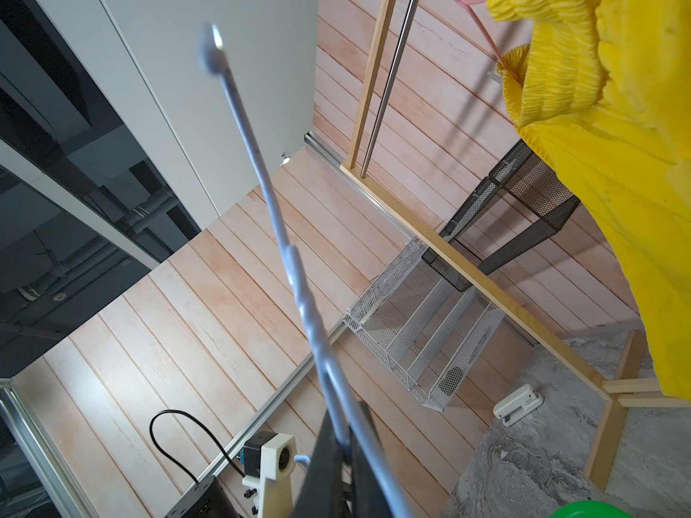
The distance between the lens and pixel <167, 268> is 85.5 cm.
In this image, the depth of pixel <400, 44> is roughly 34.0 cm.
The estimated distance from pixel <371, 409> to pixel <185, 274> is 63.2 cm.
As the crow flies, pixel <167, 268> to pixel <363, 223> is 60.2 cm.
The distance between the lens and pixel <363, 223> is 95.0 cm.
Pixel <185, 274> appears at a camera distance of 85.2 cm.
